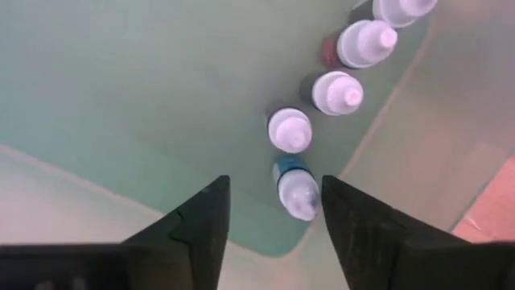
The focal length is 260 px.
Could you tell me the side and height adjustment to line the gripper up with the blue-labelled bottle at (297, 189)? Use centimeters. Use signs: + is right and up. (0.6, 0.1)
